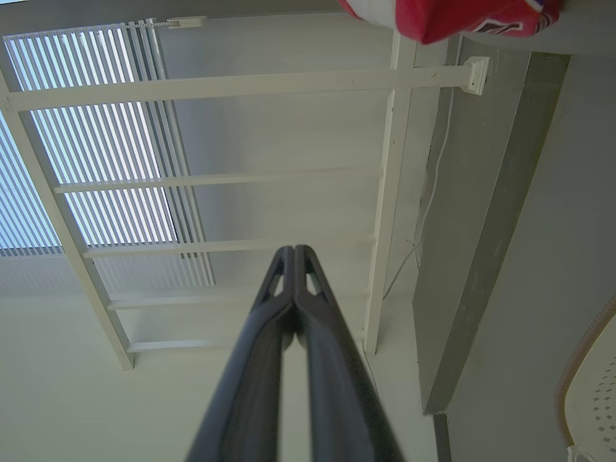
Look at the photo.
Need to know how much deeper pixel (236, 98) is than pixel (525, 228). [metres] 0.204 m
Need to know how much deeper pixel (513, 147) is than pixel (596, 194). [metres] 0.098 m
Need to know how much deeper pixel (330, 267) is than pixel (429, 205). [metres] 0.279 m
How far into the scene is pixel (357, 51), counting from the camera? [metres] 0.863 m
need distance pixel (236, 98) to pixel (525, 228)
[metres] 0.789 m
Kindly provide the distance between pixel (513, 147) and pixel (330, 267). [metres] 0.715 m
